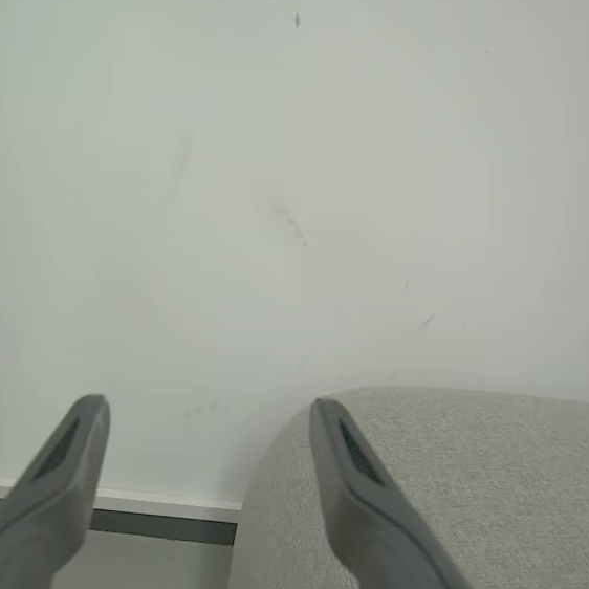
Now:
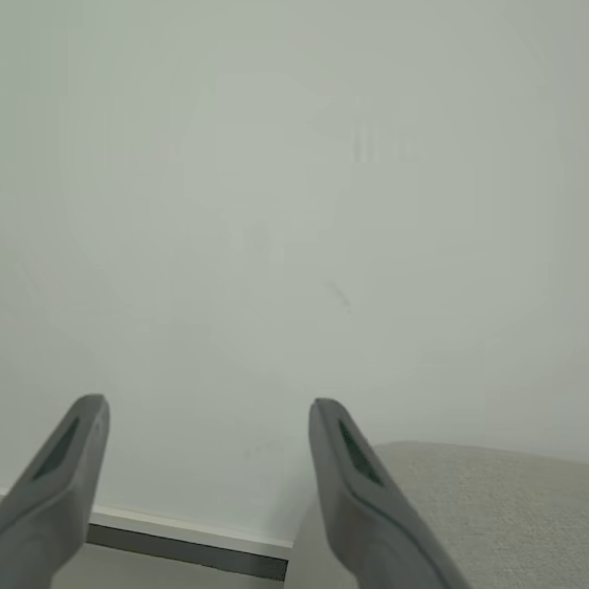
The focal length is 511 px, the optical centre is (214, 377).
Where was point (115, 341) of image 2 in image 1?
[15, 284]
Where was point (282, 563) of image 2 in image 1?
[231, 526]
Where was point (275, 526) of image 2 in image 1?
[223, 488]
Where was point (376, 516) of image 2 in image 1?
on the gripper
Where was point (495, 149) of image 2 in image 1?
[468, 15]
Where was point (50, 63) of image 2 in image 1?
out of view
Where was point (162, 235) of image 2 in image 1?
[57, 144]
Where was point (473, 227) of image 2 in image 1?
[441, 121]
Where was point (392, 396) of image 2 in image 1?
[350, 335]
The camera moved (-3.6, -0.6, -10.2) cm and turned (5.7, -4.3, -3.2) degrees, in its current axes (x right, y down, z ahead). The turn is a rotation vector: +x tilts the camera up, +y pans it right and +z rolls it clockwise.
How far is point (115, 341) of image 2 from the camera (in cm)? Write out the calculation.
In image 1: (15, 284)
Lens distortion: small
Corrected for the turn = (15, 284) rotated by (-5.7, 4.3, 3.2) degrees = (64, 328)
Parallax in x = 64 − 115 = -51 px
Pixels from centre = 64 − 214 = -150 px
Depth = (focal length × move right − pixels from centre × move ahead) / parallax = (511 × (-3.6) − (-150) × (-10.2)) / (-51) = (-1839.6 − 1530) / (-51) = -3369.6 / (-51) = 66.1 cm
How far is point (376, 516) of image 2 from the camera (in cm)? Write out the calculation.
In image 1: it moves with the camera, so can't triangulate
Depth by eye ≈ 7.7 cm
